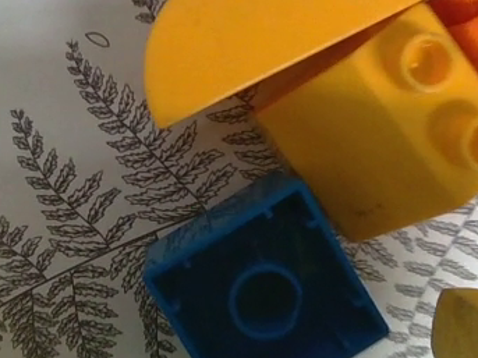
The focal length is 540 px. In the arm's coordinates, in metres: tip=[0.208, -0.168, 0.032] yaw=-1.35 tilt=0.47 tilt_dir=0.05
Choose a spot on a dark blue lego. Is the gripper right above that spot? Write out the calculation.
Dark blue lego: at (254, 283)
Going straight down, the gripper lands at: (205, 313)
Error right in the picture ≈ 0.009 m
Error up in the picture ≈ 0.004 m
Picture right, in the arm's axes = (cos(yaw), sin(yaw)) = (cos(-1.35), sin(-1.35)) = (0.219, -0.976)
Picture up, in the arm's axes = (-sin(yaw), cos(yaw)) = (0.976, 0.219)
Move = error right · picture right + error up · picture up = 0.009 · (0.219, -0.976) + 0.004 · (0.976, 0.219) = (0.006, -0.008) m
New position = tip + move = (0.208, -0.168) + (0.006, -0.008) = (0.214, -0.176) m
Length of the move = √(0.006² + (-0.008)²) = 0.010 m
Lined up (within 0.02 m)? 0.010 < 0.02, so yes
